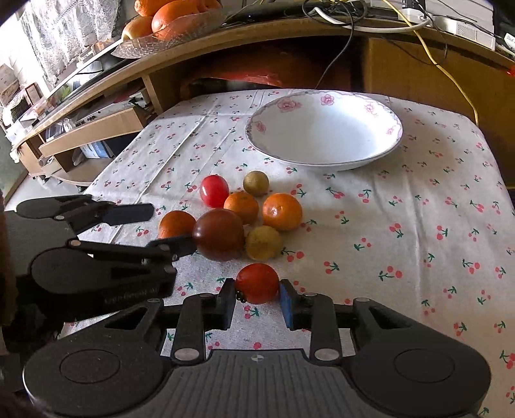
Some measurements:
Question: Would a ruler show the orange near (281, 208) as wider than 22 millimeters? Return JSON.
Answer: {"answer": true}

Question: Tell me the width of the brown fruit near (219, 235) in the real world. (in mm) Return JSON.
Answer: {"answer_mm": 38}

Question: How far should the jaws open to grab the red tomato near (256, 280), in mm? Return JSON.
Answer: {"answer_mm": 25}

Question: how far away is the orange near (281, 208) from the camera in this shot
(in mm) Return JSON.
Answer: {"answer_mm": 187}

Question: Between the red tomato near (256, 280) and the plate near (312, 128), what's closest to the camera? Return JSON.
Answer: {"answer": "red tomato"}

